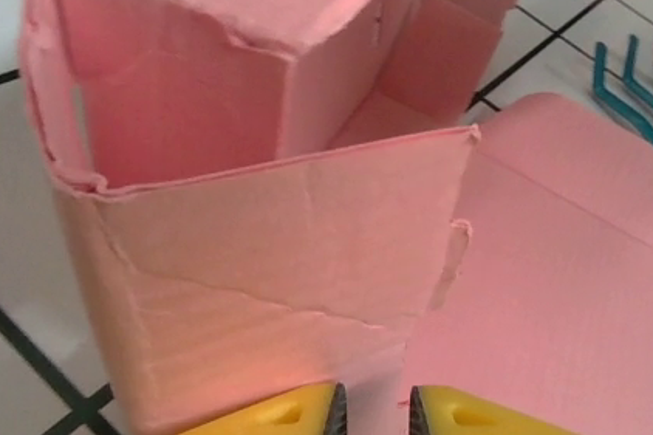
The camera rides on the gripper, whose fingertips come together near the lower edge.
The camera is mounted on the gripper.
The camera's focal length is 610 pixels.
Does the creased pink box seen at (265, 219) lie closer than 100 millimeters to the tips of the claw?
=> Yep.
